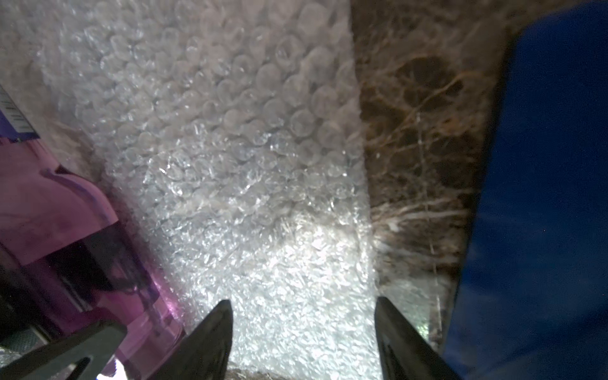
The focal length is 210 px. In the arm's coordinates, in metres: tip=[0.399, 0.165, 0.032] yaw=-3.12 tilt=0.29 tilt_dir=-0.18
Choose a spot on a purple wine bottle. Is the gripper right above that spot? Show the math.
Purple wine bottle: at (77, 277)
Spot straight below the gripper: (315, 275)
Error right in the image ~ -0.120 m
Error up in the image ~ 0.000 m
Image right, in the arm's axes = (cos(yaw), sin(yaw)) = (cos(-3.12), sin(-3.12)) = (-1.000, -0.022)
Image up, in the arm's axes = (-sin(yaw), cos(yaw)) = (0.022, -1.000)
Move = error right * image right + error up * image up = -0.120 * (-1.000, -0.022) + 0.000 * (0.022, -1.000) = (0.120, 0.003) m
Target = tip + move = (0.399, 0.165) + (0.120, 0.003) = (0.519, 0.168) m
Length of the move = sqrt(0.120**2 + 0.003**2) = 0.120 m
Lined up (within 0.02 m)? 0.120 >= 0.02, so no
